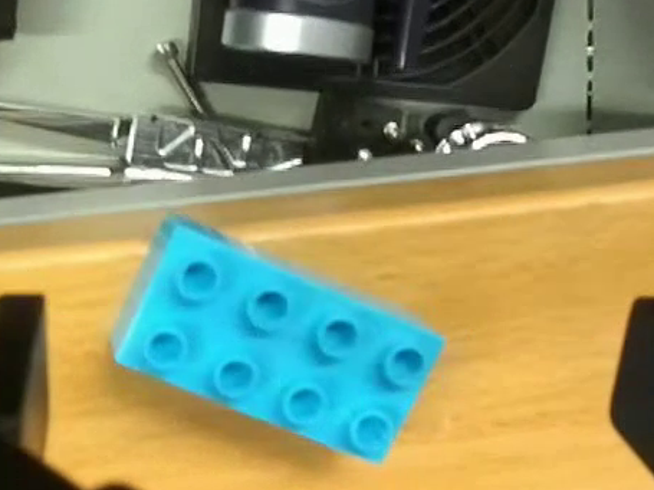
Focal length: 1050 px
Find the depth of pixel <597, 336>.
Pixel <597, 336> sits about 26.0 cm away.
From pixel <121, 411>, how far is the block seen at <278, 342>?
approx 4.3 cm
What's the depth of pixel <75, 299> in this frame?
The camera is 23.0 cm from pixel <75, 299>.
